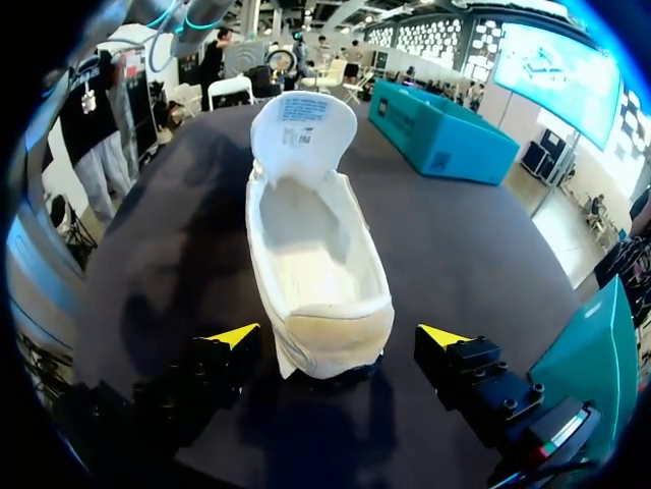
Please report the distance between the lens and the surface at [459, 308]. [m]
0.224 m.

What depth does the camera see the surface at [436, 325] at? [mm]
208 mm.

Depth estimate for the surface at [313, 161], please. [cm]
15.7 cm.

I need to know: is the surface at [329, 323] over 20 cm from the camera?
No.

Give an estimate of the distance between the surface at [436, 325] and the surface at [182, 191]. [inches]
17.3 in.

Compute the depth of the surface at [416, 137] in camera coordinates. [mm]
386 mm.

